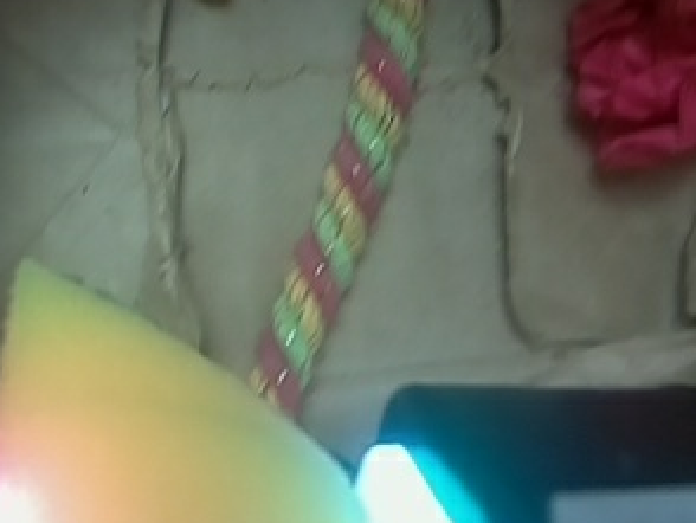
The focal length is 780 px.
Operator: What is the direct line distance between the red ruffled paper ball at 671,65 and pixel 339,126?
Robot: 91 millimeters.
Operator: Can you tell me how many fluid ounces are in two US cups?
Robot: Two US cups contain 16 US fluid ounces.
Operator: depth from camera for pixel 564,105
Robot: 256 millimeters.
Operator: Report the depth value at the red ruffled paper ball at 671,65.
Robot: 223 millimeters.
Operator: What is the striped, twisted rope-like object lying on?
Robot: A pale, creased surface
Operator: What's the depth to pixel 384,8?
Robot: 242 millimeters.
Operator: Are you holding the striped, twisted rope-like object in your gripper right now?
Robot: No
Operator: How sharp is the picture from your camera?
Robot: It is rather soft and blurry, with little fine detail.
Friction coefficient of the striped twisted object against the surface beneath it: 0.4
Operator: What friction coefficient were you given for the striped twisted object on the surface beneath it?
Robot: The friction coefficient I was given is 0.4.
